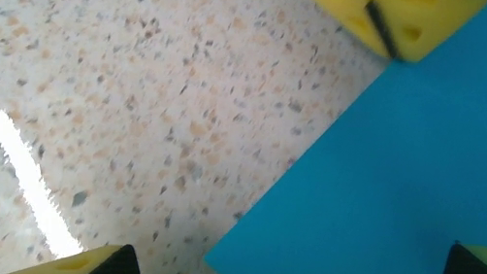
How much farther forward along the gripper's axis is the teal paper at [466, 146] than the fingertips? I'd say 4.7 cm.
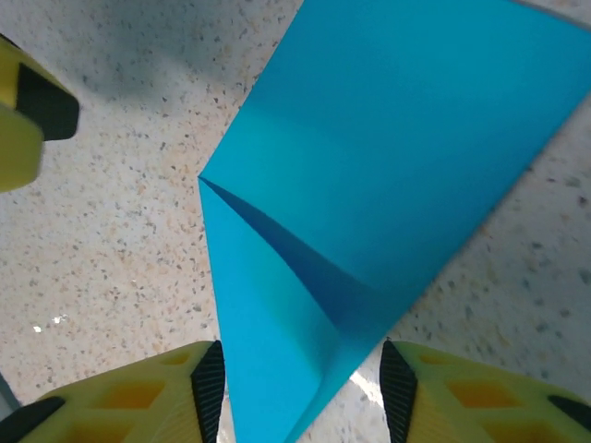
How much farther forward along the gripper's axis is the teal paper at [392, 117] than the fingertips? I'd say 5.8 cm.
